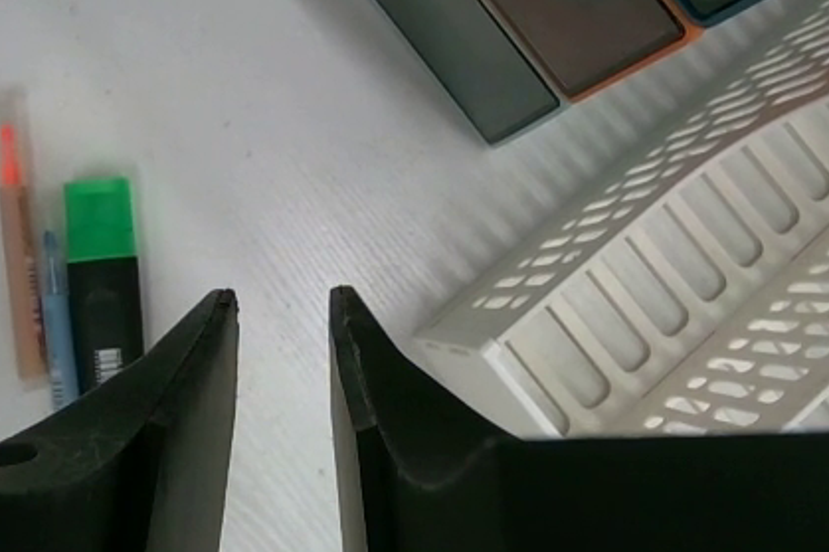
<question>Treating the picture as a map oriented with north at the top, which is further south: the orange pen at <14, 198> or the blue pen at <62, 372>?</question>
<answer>the blue pen</answer>
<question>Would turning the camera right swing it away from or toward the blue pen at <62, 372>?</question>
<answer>away from</answer>
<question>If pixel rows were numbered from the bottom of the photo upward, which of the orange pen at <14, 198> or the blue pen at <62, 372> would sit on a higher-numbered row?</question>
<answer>the orange pen</answer>
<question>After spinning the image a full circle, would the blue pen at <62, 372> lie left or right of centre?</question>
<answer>left</answer>
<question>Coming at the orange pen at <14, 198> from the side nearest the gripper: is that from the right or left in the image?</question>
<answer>right</answer>
